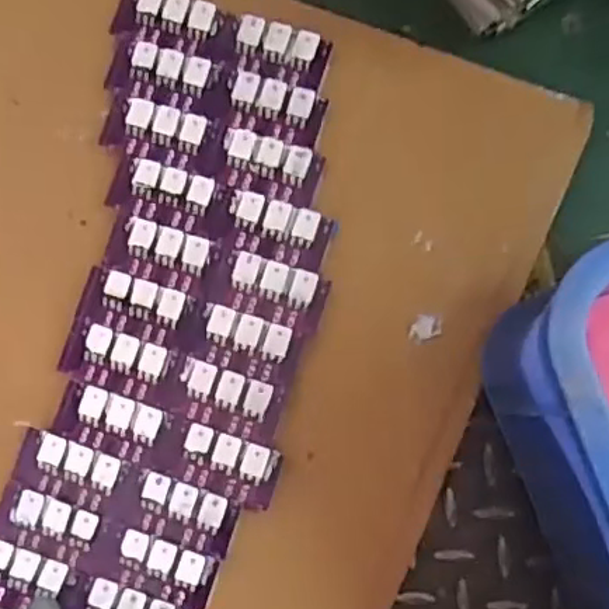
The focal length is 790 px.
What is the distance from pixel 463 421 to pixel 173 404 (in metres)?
0.20

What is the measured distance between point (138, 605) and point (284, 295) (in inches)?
9.04

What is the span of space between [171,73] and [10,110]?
4.87 inches

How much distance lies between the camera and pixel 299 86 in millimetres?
553

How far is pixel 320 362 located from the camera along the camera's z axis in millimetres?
537

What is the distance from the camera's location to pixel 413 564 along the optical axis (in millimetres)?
528

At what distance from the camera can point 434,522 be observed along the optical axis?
0.53 m

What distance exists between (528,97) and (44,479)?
0.43 metres

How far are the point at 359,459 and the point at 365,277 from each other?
0.410 feet

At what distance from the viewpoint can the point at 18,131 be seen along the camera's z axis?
0.56 m

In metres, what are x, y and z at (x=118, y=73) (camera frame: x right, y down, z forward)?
(-0.133, -0.165, 0.561)

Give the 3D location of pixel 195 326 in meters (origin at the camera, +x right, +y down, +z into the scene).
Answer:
(-0.075, 0.015, 0.536)

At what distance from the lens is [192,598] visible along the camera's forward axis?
20.14 inches

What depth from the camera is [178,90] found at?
1.827ft

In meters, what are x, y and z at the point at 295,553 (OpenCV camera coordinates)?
(-0.006, 0.168, 0.524)

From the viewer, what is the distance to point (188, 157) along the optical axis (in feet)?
1.81

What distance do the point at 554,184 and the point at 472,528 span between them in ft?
0.79

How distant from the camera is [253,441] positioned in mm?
529
